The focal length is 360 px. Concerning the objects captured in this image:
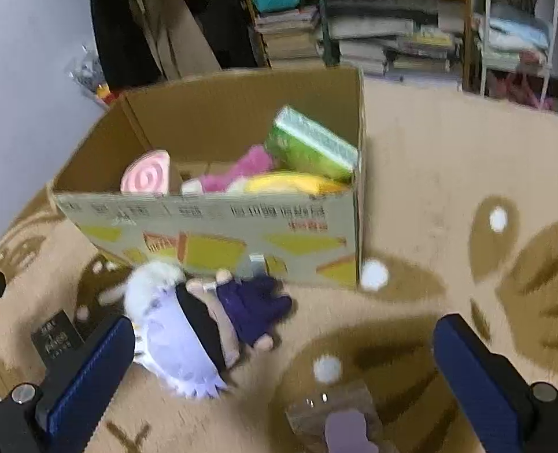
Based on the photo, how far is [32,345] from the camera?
11.43 inches

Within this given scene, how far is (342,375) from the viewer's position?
0.23 meters

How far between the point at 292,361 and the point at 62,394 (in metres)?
0.20

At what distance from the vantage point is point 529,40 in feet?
2.06

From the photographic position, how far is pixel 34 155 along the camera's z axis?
40.89 inches

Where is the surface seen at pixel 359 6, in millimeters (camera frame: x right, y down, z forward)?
(244, -665, 912)

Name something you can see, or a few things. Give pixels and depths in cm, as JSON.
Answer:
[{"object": "white trolley", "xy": [517, 16], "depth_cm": 67.9}, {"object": "purple-and-white doll", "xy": [199, 334], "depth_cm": 22.3}, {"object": "open cardboard box", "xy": [228, 236], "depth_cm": 23.9}]

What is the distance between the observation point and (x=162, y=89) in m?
0.32

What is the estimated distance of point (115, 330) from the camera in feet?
0.31

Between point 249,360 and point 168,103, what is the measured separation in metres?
0.25

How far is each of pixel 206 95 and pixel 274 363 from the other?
242 mm

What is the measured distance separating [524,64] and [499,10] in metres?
0.19

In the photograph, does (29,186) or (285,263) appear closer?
(285,263)

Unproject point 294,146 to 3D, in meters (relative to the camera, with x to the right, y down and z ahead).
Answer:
(0.012, -0.064, 0.282)

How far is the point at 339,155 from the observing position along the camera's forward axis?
0.918 ft

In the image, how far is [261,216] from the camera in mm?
213

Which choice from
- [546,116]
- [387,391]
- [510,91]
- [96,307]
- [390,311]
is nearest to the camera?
[387,391]

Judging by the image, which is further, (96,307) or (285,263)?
(96,307)
